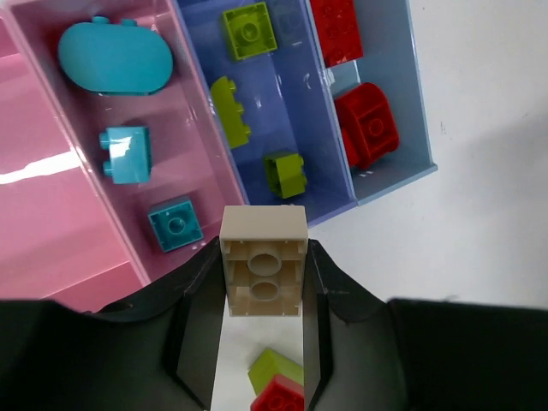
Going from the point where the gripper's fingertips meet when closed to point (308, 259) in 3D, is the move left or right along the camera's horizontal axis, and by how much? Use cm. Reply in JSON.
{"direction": "right", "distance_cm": 1.8}

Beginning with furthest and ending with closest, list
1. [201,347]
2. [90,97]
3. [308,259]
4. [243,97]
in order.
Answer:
[243,97] → [90,97] → [308,259] → [201,347]

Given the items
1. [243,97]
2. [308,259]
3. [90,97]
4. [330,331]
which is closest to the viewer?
[330,331]

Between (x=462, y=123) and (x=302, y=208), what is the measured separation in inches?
11.73

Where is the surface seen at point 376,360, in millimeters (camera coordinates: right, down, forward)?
(14, 21, 47)

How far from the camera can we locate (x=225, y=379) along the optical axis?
32.3 centimetres

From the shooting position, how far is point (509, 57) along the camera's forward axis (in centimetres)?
35.1

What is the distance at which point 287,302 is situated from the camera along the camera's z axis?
14.0cm

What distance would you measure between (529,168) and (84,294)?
484mm

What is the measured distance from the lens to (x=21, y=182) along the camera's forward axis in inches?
8.97

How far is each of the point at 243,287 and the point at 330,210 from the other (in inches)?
4.53

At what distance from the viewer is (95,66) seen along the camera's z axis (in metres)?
0.197

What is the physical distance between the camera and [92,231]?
250mm

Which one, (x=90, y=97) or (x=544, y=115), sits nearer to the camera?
(x=90, y=97)

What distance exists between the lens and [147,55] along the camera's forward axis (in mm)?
206

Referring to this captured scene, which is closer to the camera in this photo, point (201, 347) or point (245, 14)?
point (201, 347)

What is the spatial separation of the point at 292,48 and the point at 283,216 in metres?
0.148

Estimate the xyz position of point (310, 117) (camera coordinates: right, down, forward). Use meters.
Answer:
(0.027, -0.066, 0.246)

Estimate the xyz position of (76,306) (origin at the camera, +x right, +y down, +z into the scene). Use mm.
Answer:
(-136, 67, 230)

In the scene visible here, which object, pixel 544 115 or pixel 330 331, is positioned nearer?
pixel 330 331

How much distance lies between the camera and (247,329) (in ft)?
1.042

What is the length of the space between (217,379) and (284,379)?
7.6 cm

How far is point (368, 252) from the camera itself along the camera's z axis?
346 mm

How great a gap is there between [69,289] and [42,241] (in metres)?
0.041

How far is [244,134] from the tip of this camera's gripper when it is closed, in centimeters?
11.6

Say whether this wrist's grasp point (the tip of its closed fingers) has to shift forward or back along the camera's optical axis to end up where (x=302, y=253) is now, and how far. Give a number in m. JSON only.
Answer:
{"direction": "back", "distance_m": 0.025}

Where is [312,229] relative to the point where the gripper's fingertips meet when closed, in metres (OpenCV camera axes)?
(0.042, 0.003, 0.167)
